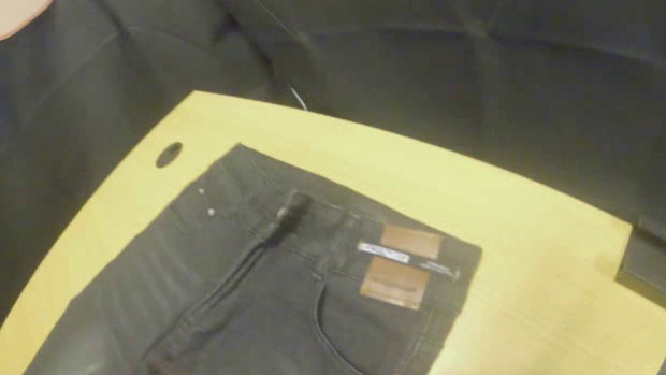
1. So how far away from us is pixel (280, 275) in this picture? Tell me briefly.
Pixel (280, 275) sits 245 mm from the camera.
2. I want to know how far the waist seen at (357, 230) is from the camera. Use a full sentence.
The distance from the camera to the waist seen at (357, 230) is 260 mm.
3. Range to pixel (277, 61)? Use a full sentence.
Seen from the camera, pixel (277, 61) lies at a depth of 758 mm.
4. How far is pixel (295, 46) from where the picture was taken? Tell me briefly.
The depth at pixel (295, 46) is 665 mm.
5. How far into the scene is pixel (392, 181), counting from the camera? Tell me briefly.
Pixel (392, 181) has a depth from the camera of 297 mm.
6. distance pixel (560, 214) and the waist seen at (357, 230)
Use a full sentence.
distance from pixel (560, 214) to the waist seen at (357, 230) is roughly 164 mm
7. Give me the depth of pixel (560, 214). Tell me briefly.
The camera is separated from pixel (560, 214) by 224 mm.
